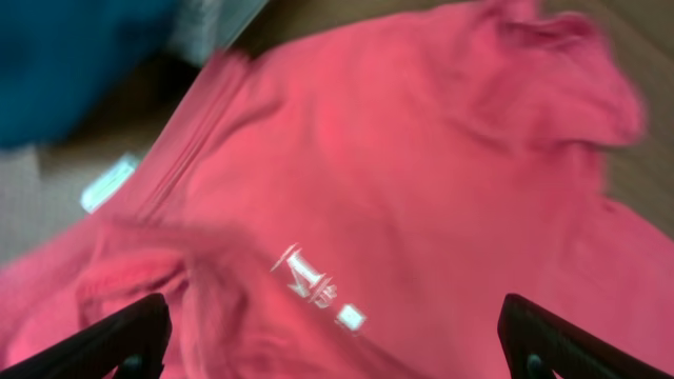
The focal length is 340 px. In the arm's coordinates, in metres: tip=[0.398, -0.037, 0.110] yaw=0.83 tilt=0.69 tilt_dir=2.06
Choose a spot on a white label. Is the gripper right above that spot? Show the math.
White label: pixel (106, 184)
Spot straight below the gripper: (283, 281)
Error right in the picture ≈ -0.102 m
Error up in the picture ≈ 0.053 m
Picture right, in the arm's axes = (cos(yaw), sin(yaw)) = (cos(0.83), sin(0.83)) = (0.675, 0.738)
Picture up, in the arm's axes = (-sin(yaw), cos(yaw)) = (-0.738, 0.675)
Move = error right * picture right + error up * picture up = -0.102 * (0.675, 0.738) + 0.053 * (-0.738, 0.675) = (-0.108, -0.040) m
Goal = tip + move = (0.398, -0.037) + (-0.108, -0.040) = (0.290, -0.077) m
Distance to move = sqrt((-0.108)^2 + (-0.040)^2) = 0.115 m
Lined up (within 0.02 m)? 0.115 >= 0.02, so no
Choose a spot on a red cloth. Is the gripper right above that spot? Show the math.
Red cloth: pixel (361, 193)
Spot straight below the gripper: (283, 281)
Error right in the picture ≈ 0.051 m
Error up in the picture ≈ 0.057 m
Picture right, in the arm's axes = (cos(yaw), sin(yaw)) = (cos(0.83), sin(0.83)) = (0.675, 0.738)
Picture up, in the arm's axes = (-sin(yaw), cos(yaw)) = (-0.738, 0.675)
Move = error right * picture right + error up * picture up = 0.051 * (0.675, 0.738) + 0.057 * (-0.738, 0.675) = (-0.008, 0.076) m
Goal = tip + move = (0.398, -0.037) + (-0.008, 0.076) = (0.390, 0.039) m
Distance to move = sqrt((-0.008)^2 + 0.076^2) = 0.076 m
Lined up (within 0.02 m)? 0.076 >= 0.02, so no
